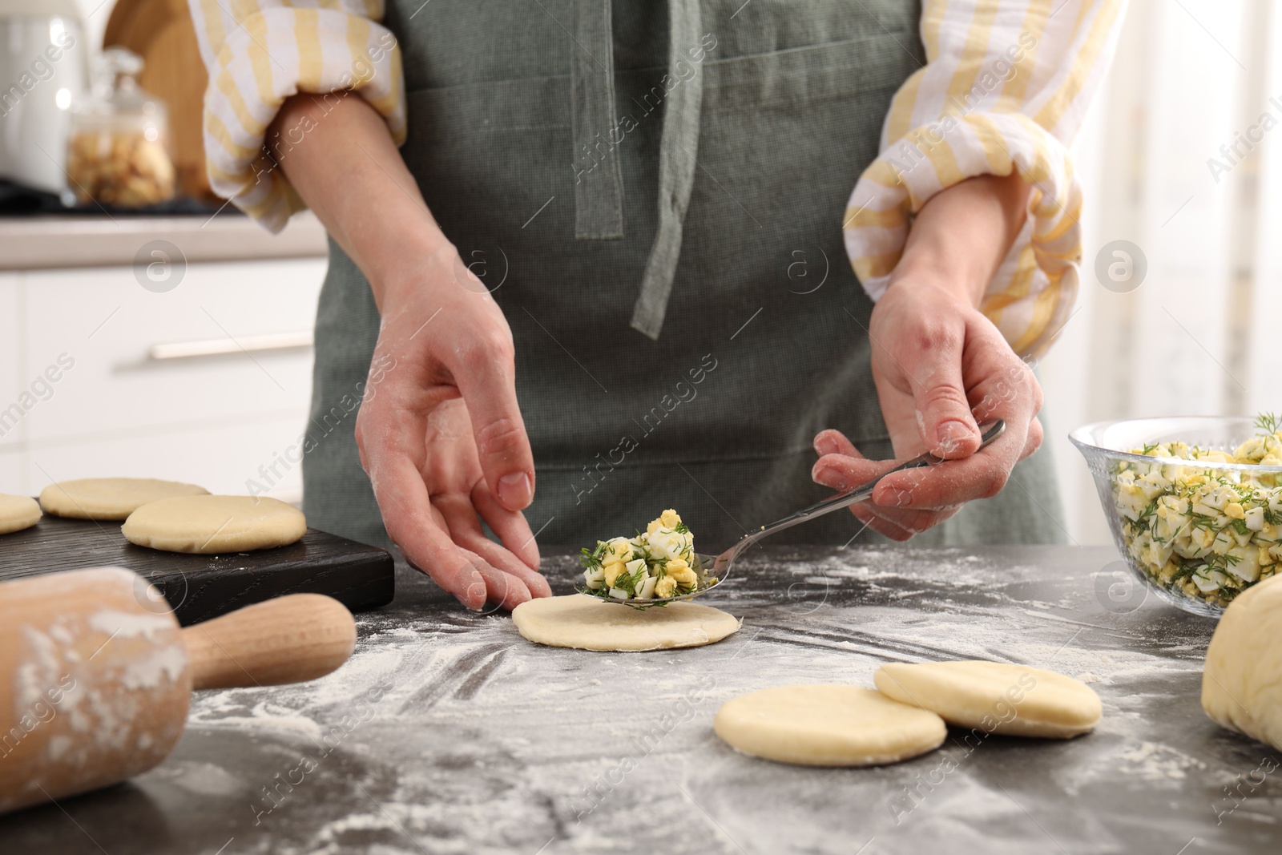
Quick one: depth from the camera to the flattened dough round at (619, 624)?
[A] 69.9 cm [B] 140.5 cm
A

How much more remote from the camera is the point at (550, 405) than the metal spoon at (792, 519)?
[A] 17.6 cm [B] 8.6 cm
A

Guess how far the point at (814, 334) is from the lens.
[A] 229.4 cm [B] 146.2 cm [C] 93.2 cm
C

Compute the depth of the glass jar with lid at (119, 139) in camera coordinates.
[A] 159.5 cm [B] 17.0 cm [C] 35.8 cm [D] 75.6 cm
A

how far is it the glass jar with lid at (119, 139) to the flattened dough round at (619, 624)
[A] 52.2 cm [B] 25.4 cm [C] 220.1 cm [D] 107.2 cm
D

